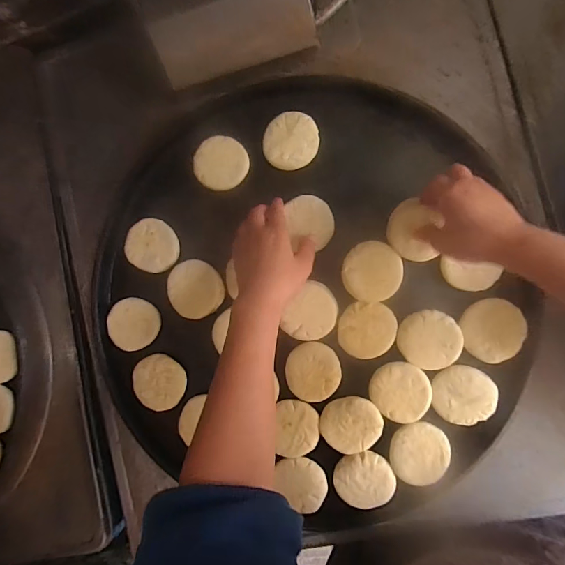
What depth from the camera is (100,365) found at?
1.847 ft

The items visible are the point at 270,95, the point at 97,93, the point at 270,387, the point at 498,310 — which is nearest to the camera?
the point at 270,387

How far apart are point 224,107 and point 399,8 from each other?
0.853ft

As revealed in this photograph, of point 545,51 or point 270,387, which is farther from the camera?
point 545,51

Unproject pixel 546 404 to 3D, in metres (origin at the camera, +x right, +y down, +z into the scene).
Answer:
(0.320, 0.148, 0.491)

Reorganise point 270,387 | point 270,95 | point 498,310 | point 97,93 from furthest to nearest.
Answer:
1. point 97,93
2. point 270,95
3. point 498,310
4. point 270,387

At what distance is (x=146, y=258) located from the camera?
52.8 centimetres

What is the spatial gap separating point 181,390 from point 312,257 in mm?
244

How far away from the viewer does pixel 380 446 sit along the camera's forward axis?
1.583ft

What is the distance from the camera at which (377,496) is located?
480 mm

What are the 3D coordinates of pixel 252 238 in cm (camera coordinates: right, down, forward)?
(-3.3, -4.9, 45.1)

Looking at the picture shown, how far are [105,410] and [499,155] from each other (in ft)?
2.055

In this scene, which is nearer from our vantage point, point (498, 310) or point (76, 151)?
point (498, 310)

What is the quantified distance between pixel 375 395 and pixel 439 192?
0.243 meters

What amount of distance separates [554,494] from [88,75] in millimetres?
823

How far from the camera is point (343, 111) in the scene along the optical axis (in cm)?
50.2

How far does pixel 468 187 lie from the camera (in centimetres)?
37.4

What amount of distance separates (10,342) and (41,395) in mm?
88

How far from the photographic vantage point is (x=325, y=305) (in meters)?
0.478

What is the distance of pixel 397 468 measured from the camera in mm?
473

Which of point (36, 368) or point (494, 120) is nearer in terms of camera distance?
point (494, 120)

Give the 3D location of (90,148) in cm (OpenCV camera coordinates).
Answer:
(-28.1, -19.5, 59.1)

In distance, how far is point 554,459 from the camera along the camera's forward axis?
0.489 m
